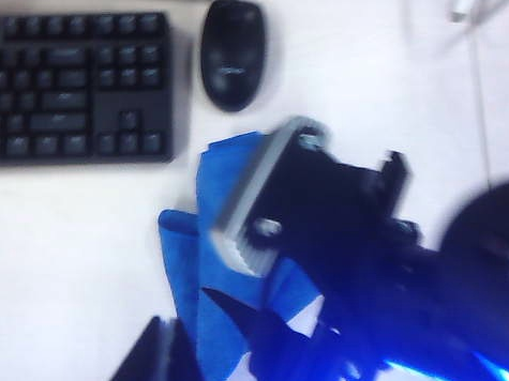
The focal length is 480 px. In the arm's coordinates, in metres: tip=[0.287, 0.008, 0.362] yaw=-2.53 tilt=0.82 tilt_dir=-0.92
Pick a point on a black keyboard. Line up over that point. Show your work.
Black keyboard: at (12, 85)
Where the gripper would land: (215, 298)
Error right in the picture ≈ -0.178 m
Error up in the picture ≈ 0.173 m
Picture right, in the arm's axes = (cos(yaw), sin(yaw)) = (cos(-2.53), sin(-2.53)) = (-0.819, -0.574)
Picture up, in the arm's axes = (-sin(yaw), cos(yaw)) = (0.574, -0.819)
Move = error right × picture right + error up × picture up = -0.178 × (-0.819, -0.574) + 0.173 × (0.574, -0.819) = (0.245, -0.040) m
Target = tip + move = (0.287, 0.008) + (0.245, -0.040) = (0.532, -0.032) m
Distance to move = √(0.245² + (-0.040)²) = 0.248 m
Lined up before moving (within 0.02 m)? 0.248 ≥ 0.02, so no
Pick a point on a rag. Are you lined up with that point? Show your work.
Rag: at (183, 245)
Where the gripper would land: (215, 298)
Error right in the picture ≈ -0.027 m
Error up in the picture ≈ 0.041 m
Picture right, in the arm's axes = (cos(yaw), sin(yaw)) = (cos(-2.53), sin(-2.53)) = (-0.819, -0.574)
Picture up, in the arm's axes = (-sin(yaw), cos(yaw)) = (0.574, -0.819)
Move = error right × picture right + error up × picture up = -0.027 × (-0.819, -0.574) + 0.041 × (0.574, -0.819) = (0.046, -0.018) m
Target = tip + move = (0.287, 0.008) + (0.046, -0.018) = (0.333, -0.010) m
Distance to move = √(0.046² + (-0.018)²) = 0.049 m
Lined up (within 0.02 m)? 0.049 ≥ 0.02, so no
